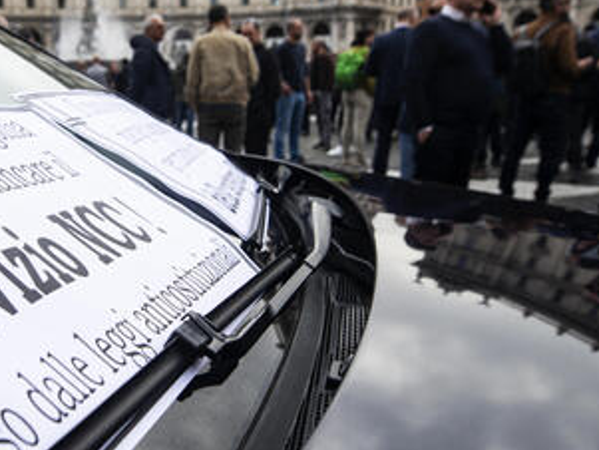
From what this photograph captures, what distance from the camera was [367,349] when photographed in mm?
782

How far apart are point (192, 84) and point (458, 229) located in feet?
14.2

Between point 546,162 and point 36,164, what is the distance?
15.7 ft

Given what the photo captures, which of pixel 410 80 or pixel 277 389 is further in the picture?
pixel 410 80

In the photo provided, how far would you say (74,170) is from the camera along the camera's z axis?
82 cm

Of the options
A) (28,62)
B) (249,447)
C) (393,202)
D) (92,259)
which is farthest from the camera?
(393,202)

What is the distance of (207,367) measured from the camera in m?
0.62

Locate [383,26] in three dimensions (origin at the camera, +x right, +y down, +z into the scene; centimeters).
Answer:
(687, -1761, 5697)

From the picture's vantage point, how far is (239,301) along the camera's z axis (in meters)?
0.76

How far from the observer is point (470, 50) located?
340 cm

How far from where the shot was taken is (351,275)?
99 centimetres

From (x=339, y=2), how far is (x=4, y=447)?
184 feet

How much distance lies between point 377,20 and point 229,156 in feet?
192

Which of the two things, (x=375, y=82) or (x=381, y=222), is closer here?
(x=381, y=222)

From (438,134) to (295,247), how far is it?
8.74ft

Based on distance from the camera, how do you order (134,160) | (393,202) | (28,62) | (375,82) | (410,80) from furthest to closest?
(375,82) → (410,80) → (393,202) → (28,62) → (134,160)

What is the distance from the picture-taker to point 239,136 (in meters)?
5.49

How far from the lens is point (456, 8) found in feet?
11.4

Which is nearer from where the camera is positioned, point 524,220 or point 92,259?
point 92,259

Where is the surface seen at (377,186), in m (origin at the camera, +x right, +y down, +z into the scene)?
(0.18, -0.10, 1.65)

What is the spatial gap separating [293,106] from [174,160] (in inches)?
253

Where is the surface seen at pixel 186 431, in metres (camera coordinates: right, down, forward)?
(-0.10, 0.18, 0.54)

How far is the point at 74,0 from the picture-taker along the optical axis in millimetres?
47599
